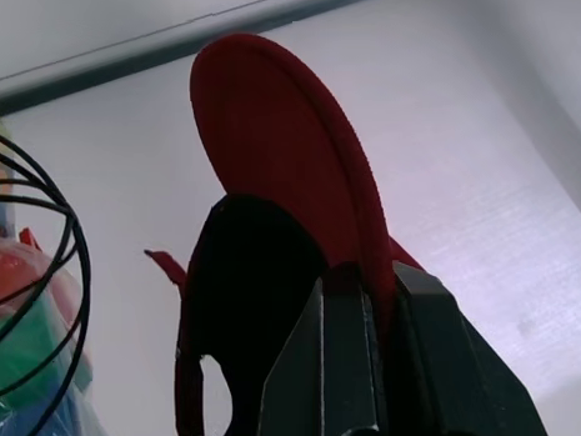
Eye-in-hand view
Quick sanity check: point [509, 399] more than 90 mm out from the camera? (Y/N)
N
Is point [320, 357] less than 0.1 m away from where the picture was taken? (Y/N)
Y
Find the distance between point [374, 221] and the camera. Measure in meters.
0.078
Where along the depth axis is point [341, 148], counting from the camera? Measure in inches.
3.3
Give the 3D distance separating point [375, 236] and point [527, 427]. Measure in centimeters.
3.3
